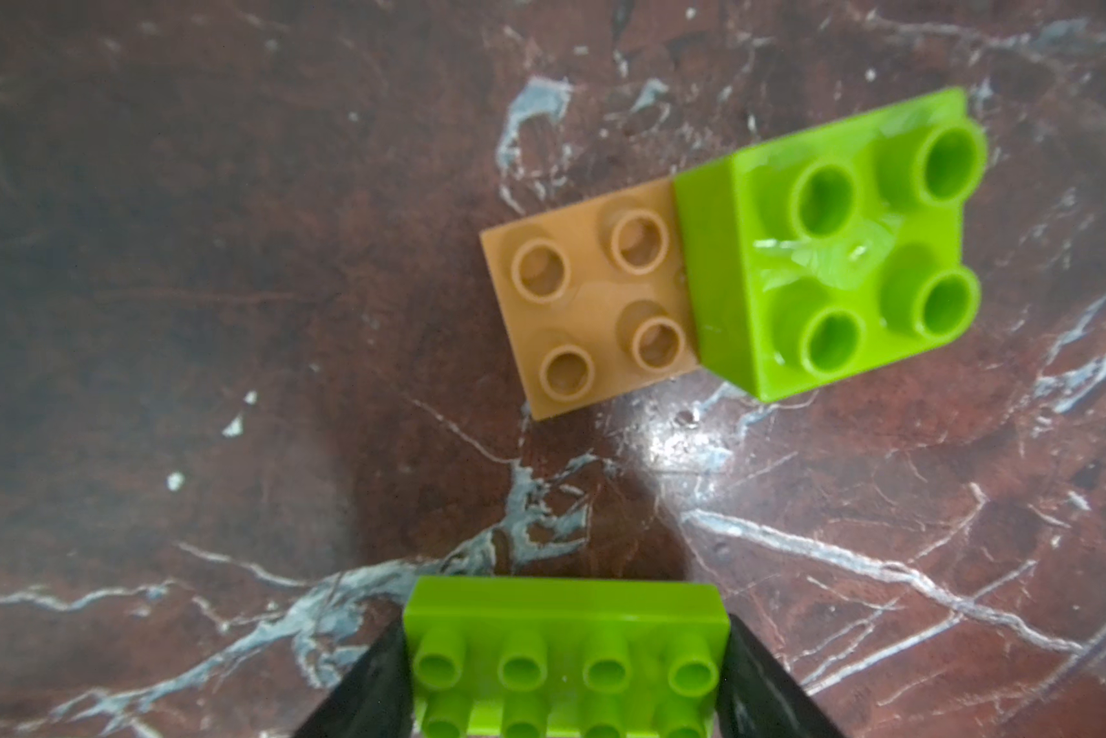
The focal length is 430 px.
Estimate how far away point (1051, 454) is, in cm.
11.2
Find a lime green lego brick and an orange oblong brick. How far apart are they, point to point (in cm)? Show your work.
Lime green lego brick: at (832, 284), depth ≈ 5.8 cm
Orange oblong brick: at (587, 265), depth ≈ 7.1 cm
Offset in the image plane ≈ 3.2 cm
Depth offset = 7.1 - 5.8 = 1.3 cm
Distance = √(offset in the image plane² + depth offset²) = √(3.2² + 1.3²) = 3.5 cm
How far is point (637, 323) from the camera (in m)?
0.07
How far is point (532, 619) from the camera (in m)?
0.08
